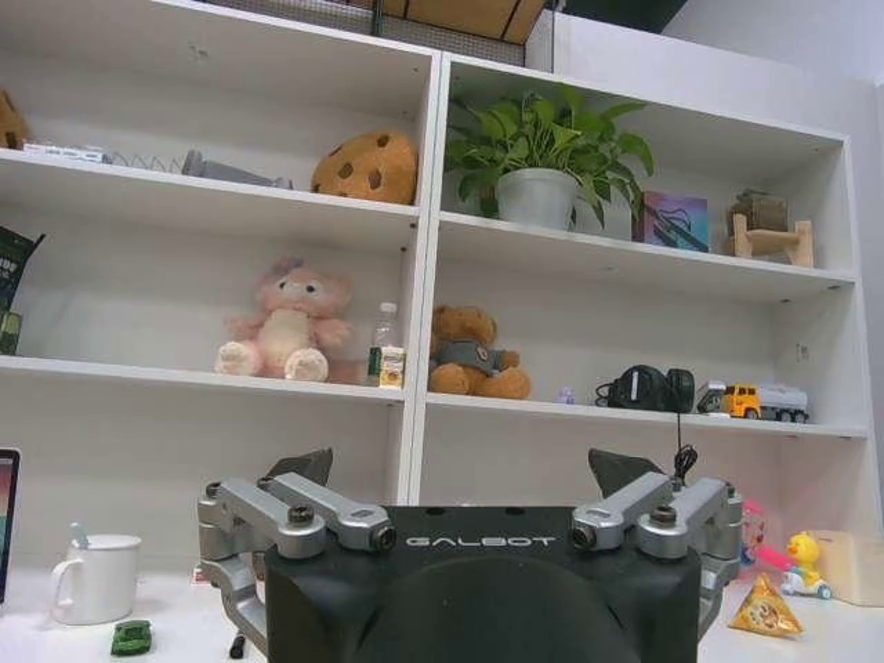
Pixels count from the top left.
<question>I'd like to know the width of the white mug. Measure in centimeters.</question>
<answer>around 10.1 cm</answer>
<question>Out of the bottle located at column 384, row 355 and the white mug, which one is the farther away?</question>
<answer>the bottle</answer>
